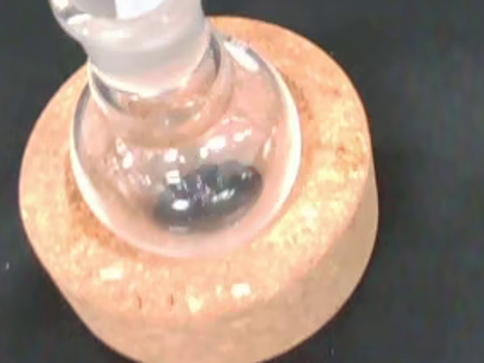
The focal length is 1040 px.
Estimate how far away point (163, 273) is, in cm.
21.3
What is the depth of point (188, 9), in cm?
18.3
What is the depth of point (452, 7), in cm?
28.5
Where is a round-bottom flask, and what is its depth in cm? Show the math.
Position in the image: (185, 142)
Edge pixels: (79, 101), (277, 75)
Apparent size = sqrt((277 - 79)^2 + (101 - 75)^2) = 200 px
True size: about 4.2 cm
Distance from the camera = focal length * true size / apparent size = 1040 * 4.2 / 200 = 21.8 cm
